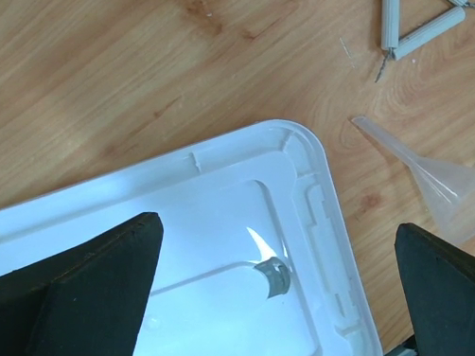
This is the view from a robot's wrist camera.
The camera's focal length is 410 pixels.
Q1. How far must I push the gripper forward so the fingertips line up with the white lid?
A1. 3.3 inches.

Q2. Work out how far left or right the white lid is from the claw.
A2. Left 1.0 inches.

